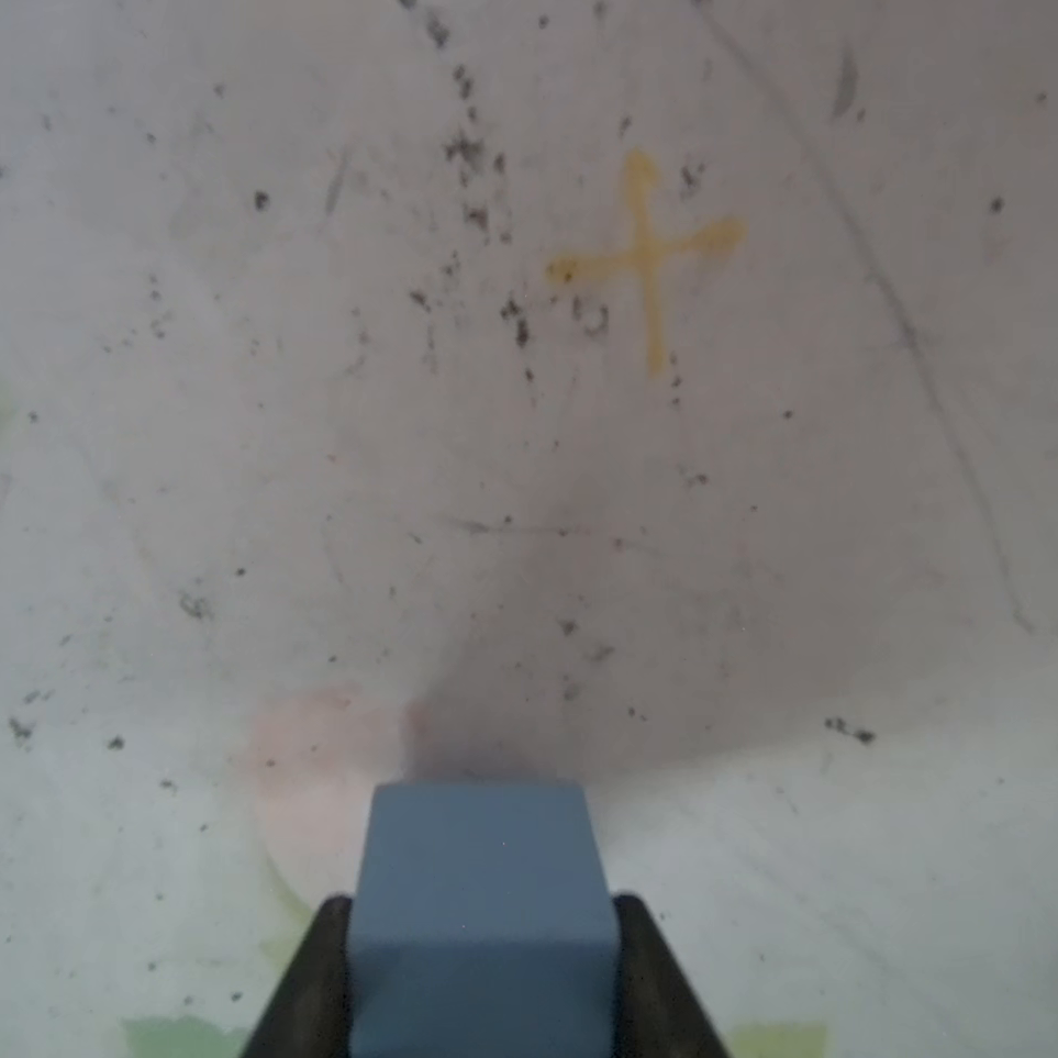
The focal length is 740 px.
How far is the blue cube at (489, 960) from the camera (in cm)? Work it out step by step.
Real size ≈ 3.0 cm
Edges: (347, 960), (617, 960)
Size in the image = 617 - 347 = 270 px
Depth = focal length * real size / size in the image = 740 * 3.0 / 270 = 8.2 cm
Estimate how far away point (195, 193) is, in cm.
9.7
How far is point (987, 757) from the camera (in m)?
0.117
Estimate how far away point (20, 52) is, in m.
0.093
